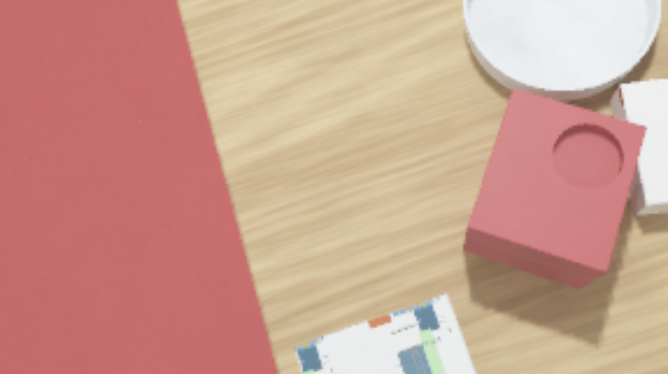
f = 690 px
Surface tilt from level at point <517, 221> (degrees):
0
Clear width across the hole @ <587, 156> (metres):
0.035
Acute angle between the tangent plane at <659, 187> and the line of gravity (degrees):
90
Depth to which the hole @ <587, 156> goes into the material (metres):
0.007
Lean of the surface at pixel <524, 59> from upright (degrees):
90
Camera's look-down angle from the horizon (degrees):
73
